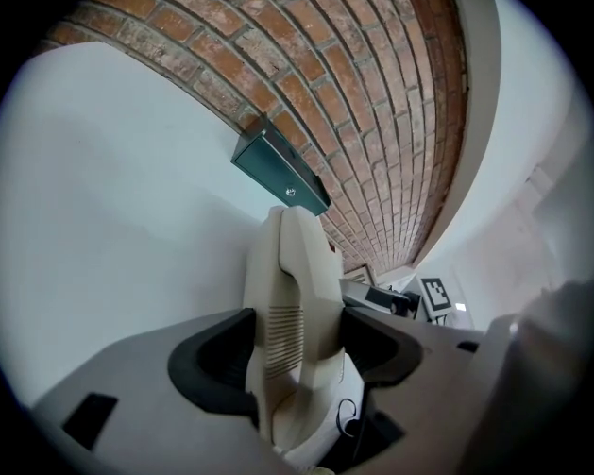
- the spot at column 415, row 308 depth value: 14.4 centimeters.
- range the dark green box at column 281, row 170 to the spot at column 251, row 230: 12.4 centimeters.
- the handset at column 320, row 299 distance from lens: 7.3 centimeters.
